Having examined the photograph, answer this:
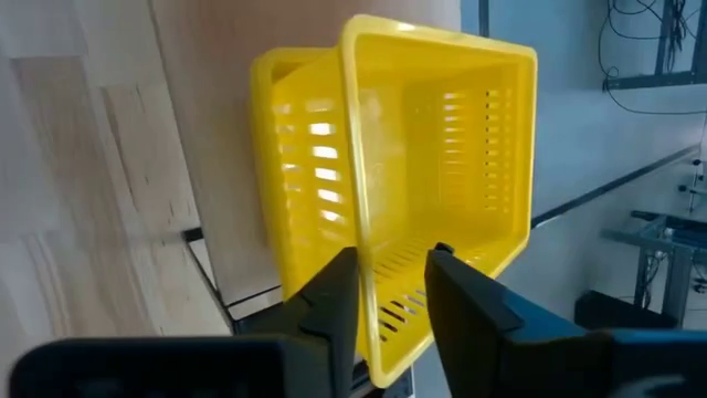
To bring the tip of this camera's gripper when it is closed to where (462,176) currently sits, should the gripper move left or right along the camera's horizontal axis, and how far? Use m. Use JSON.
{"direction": "right", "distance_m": 0.055}

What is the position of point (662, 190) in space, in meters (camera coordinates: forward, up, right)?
(3.444, 0.087, 2.941)

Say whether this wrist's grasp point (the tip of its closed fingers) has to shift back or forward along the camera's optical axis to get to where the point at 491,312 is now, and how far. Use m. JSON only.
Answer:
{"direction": "back", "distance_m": 0.042}

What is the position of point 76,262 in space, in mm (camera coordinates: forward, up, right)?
(269, -48, -215)

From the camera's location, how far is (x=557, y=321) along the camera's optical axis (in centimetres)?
6.3

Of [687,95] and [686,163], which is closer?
[687,95]

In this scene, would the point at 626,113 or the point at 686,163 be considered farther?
the point at 686,163

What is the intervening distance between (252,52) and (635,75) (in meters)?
3.350

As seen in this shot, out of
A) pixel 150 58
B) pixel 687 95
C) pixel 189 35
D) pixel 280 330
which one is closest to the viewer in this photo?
pixel 280 330

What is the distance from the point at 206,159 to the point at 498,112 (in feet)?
0.526

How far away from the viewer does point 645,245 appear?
2664 mm

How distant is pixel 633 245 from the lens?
307.2 cm

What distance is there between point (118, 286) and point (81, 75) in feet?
0.536

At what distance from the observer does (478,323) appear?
69 millimetres

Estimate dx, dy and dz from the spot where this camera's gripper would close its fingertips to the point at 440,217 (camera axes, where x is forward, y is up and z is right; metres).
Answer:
(0.130, 0.007, 0.043)

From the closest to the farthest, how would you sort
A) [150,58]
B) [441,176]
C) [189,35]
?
[189,35], [441,176], [150,58]

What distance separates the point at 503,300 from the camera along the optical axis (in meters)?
0.071

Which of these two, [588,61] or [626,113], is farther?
[626,113]

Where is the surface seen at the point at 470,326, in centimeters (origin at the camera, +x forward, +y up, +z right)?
(7.3, -2.6, 2.3)

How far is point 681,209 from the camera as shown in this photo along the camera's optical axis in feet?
12.021

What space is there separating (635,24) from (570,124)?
90.1cm

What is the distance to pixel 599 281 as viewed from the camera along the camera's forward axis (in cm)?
289.3

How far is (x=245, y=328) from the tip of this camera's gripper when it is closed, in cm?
9.8

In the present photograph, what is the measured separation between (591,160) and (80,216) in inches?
119.30

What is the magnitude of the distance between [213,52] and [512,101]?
157 mm

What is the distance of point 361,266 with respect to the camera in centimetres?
10.2

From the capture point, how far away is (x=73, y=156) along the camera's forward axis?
259 millimetres
